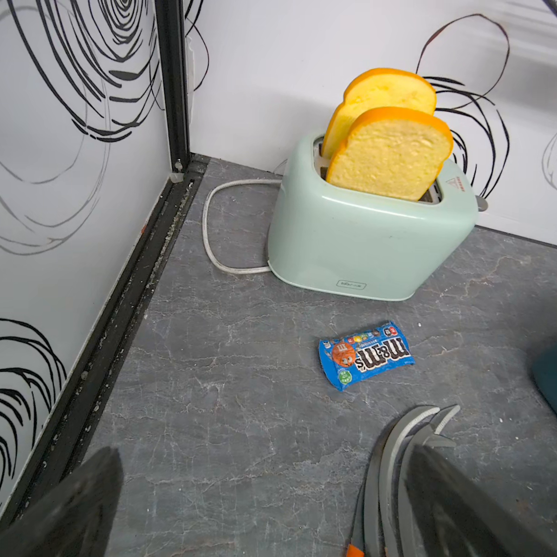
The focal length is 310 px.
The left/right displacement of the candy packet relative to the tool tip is 5 inches to the right.
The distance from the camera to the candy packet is 16 inches.
